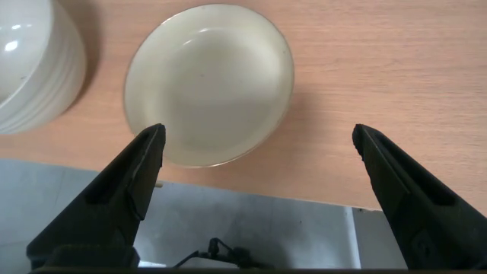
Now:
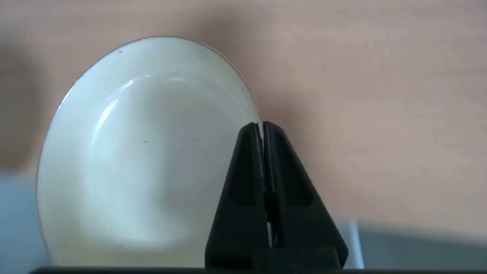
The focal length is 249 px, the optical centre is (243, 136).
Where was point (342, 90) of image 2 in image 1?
[353, 83]
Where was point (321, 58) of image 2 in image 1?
[334, 53]
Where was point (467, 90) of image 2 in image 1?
[474, 87]
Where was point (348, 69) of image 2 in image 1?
[360, 64]
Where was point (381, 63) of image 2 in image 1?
[392, 59]
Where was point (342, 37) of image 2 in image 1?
[354, 33]
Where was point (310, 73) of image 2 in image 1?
[323, 67]
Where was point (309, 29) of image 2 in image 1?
[322, 24]
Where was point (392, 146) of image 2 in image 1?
[401, 138]
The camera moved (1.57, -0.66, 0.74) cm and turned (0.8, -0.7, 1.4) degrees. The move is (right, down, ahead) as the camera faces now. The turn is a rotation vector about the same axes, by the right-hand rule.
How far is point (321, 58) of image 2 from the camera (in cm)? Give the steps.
Same point in image 1: (334, 53)
Lens distortion: small
Corrected for the turn = (334, 53) rotated by (-0.8, 0.7, -1.4) degrees = (335, 54)
Parallax in x = 335 - 321 = 14 px
Pixels from centre = 335 - 243 = 92 px
Depth = (focal length * move right - pixels from centre * move ahead) / parallax = (249 * 1.57 - 92 * 0.74) / 14 = (390.93 - 68.08) / 14 = 322.85 / 14 = 23.1 cm
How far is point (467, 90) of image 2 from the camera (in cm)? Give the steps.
Same point in image 1: (474, 87)
Lens distortion: small
Corrected for the turn = (474, 87) rotated by (-0.8, 0.7, -1.4) degrees = (478, 84)
Parallax in x = 478 - 467 = 11 px
Pixels from centre = 478 - 243 = 235 px
Depth = (focal length * move right - pixels from centre * move ahead) / parallax = (249 * 1.57 - 235 * 0.74) / 11 = (390.93 - 173.9) / 11 = 217.03 / 11 = 19.7 cm
